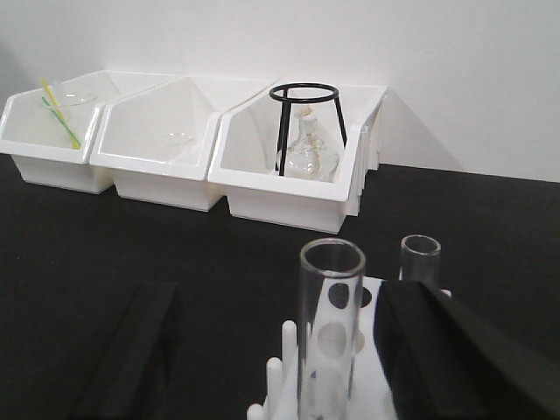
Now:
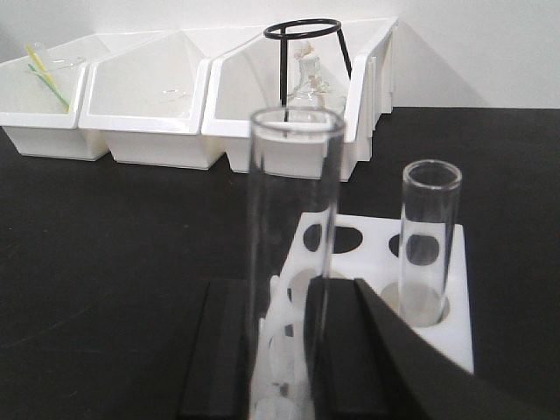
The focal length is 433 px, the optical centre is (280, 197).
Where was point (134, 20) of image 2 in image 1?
[144, 62]
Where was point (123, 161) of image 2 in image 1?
[127, 197]
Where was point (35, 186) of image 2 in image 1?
[41, 216]
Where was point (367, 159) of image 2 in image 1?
[356, 214]
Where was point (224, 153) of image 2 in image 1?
[224, 196]
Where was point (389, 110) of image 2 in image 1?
[376, 167]
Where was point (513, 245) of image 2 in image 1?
[481, 306]
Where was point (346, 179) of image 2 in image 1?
[336, 232]
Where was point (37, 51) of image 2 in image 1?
[50, 83]
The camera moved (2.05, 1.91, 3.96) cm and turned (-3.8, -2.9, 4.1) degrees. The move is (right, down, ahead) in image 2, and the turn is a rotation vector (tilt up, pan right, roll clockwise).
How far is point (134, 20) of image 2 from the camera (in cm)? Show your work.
Same point in image 1: (144, 62)
Lens distortion: small
Without the rotation = (144, 62) rotated by (3.8, 2.9, -4.1) degrees = (155, 42)
Shift in y = 42 − 20 = 22 px
Pixels from centre = 42 − 197 = -155 px
Depth = (focal length × move down − pixels from centre × move ahead) ÷ shift = (433 × 1.91 − (-155) × 3.96) ÷ 22 = (827.03 − (-613.8)) ÷ 22 = 1440.83 ÷ 22 = 65.5 cm
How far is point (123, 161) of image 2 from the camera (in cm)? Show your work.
Same point in image 1: (127, 197)
Lens distortion: small
Without the rotation = (127, 197) rotated by (3.8, 2.9, -4.1) degrees = (150, 179)
Shift in x = 150 − 123 = 27 px
Pixels from centre = 150 − 280 = -130 px
Depth = (focal length × move right − pixels from centre × move ahead) ÷ shift = (433 × 2.05 − (-130) × 3.96) ÷ 27 = (887.65 − (-514.8)) ÷ 27 = 1402.45 ÷ 27 = 51.9 cm
